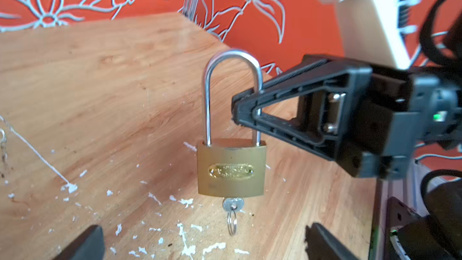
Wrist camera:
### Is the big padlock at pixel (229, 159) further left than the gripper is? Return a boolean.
false

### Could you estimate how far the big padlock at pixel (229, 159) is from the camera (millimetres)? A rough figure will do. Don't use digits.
one hundred seventy-seven millimetres

